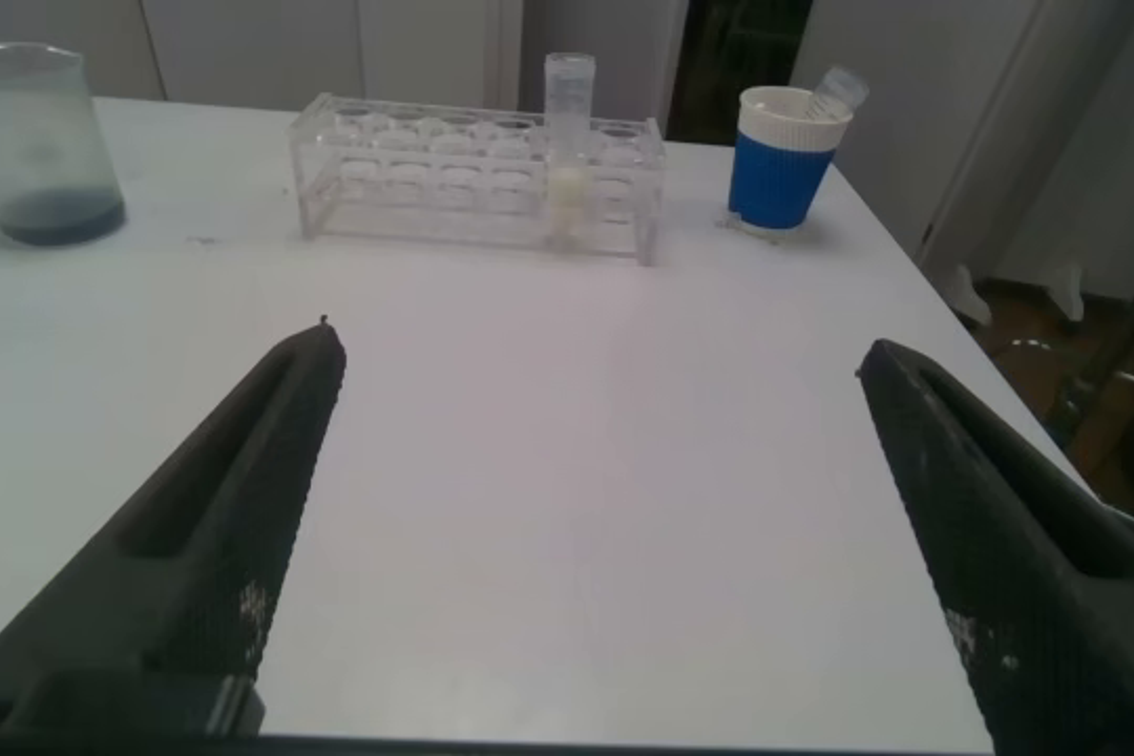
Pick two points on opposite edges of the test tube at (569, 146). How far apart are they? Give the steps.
True size ≈ 11.8 cm
Edge pixels: (568, 242), (571, 53)
Size in the image = √((571 − 568)² + (242 − 53)²) = 189 px
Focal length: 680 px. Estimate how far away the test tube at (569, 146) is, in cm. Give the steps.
Depth = focal length × true size / size in the image = 680 × 11.8 / 189 = 42.5 cm
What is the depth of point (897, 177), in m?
1.494
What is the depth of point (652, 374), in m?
0.369
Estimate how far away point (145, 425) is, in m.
0.314
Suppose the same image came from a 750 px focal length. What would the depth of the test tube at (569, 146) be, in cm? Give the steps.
Depth = focal length × true size / size in the image = 750 × 11.8 / 189 = 46.8 cm
